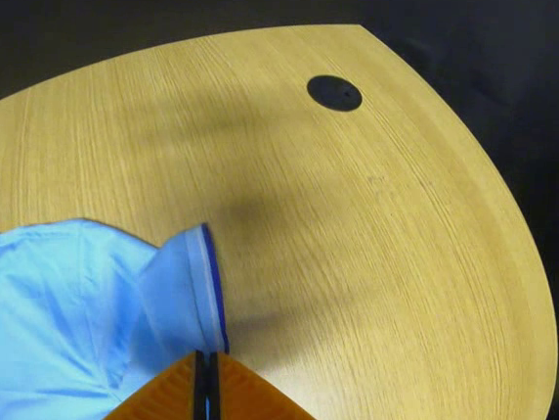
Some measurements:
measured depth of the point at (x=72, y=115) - 9 in
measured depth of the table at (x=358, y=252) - 8 in
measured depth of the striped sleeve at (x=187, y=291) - 6 in
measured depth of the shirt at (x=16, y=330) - 6 in
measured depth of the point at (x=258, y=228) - 8 in
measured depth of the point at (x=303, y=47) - 12 in
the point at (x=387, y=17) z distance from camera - 12 in
